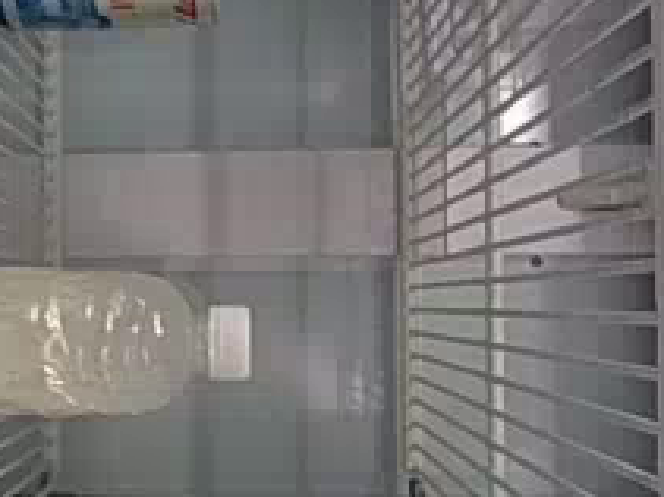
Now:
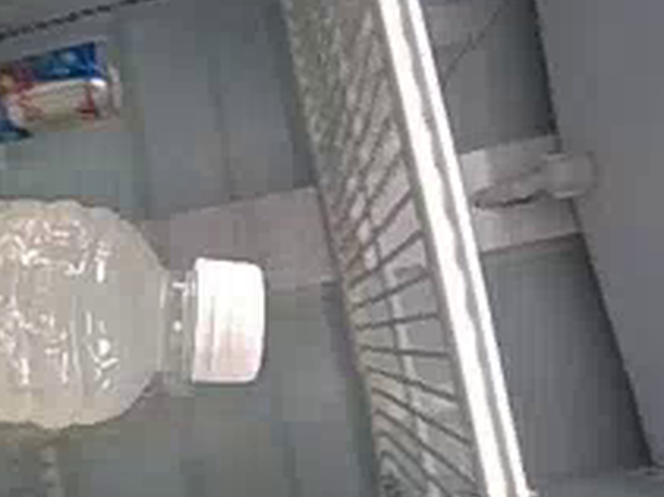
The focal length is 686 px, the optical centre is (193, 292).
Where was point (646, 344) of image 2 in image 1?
out of view
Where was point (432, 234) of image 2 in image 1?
out of view
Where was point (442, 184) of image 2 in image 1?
out of view
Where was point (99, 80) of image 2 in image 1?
out of view
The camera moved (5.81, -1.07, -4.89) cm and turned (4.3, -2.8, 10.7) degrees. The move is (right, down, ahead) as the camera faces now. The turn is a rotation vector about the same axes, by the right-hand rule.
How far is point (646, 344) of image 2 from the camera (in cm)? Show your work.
Match in image 1: out of view, so can't triangulate
Estimated depth ≈ 48.7 cm
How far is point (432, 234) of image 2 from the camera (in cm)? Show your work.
Match in image 1: out of view, so can't triangulate
Estimated depth ≈ 23.7 cm
